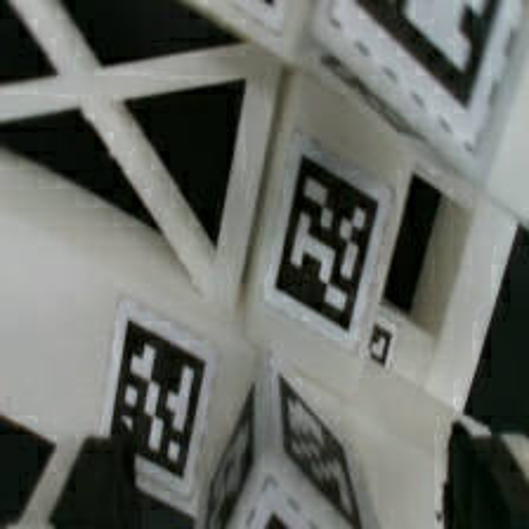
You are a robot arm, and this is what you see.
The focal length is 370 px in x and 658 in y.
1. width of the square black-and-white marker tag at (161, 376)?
~2.6 cm.
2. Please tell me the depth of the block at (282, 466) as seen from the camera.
~6.9 cm.
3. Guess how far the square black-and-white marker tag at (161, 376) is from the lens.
~9.7 cm.
